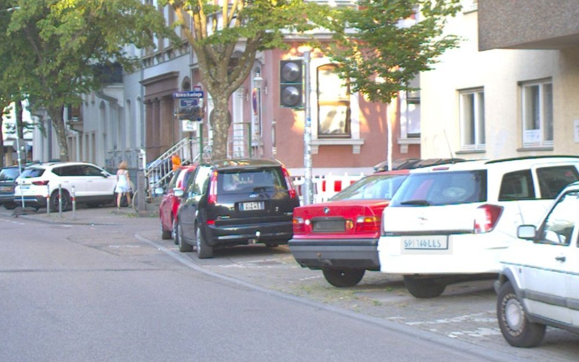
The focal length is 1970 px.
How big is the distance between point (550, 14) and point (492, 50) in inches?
296

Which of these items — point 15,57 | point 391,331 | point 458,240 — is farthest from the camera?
point 15,57

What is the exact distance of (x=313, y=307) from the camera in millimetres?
21728

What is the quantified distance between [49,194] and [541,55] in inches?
1231

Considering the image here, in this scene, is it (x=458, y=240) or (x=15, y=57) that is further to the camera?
(x=15, y=57)

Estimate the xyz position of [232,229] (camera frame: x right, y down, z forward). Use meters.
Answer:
(-0.92, 0.77, 31.68)

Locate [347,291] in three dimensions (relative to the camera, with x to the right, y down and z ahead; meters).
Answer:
(0.69, 1.32, 23.63)

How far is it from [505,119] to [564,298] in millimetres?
23242

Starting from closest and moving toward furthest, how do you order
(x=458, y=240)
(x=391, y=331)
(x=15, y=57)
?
(x=391, y=331), (x=458, y=240), (x=15, y=57)

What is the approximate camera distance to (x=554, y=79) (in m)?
35.8

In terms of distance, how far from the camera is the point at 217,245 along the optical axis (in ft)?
105

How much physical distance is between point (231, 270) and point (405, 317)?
30.8 ft

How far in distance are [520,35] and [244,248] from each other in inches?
230

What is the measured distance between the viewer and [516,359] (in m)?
15.9

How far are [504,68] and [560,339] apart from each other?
72.6ft

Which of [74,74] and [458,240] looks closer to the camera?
[458,240]

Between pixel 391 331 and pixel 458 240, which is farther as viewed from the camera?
pixel 458 240

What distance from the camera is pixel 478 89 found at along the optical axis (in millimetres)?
39986

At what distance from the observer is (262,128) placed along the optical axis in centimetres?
5371

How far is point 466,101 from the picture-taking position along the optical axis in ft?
134

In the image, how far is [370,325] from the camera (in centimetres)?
1922

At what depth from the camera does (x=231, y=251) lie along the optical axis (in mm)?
31735

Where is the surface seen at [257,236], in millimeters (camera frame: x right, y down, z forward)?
(-509, 880, 31638)
